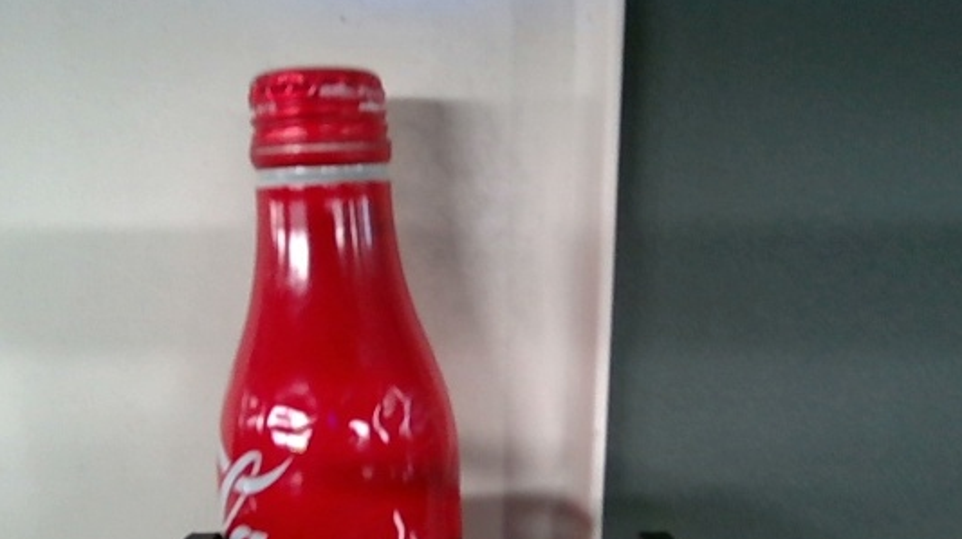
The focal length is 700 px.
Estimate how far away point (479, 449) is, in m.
0.189
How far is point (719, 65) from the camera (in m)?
0.173
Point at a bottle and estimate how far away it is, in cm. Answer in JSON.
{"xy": [340, 449], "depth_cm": 12.8}
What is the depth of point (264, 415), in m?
0.131
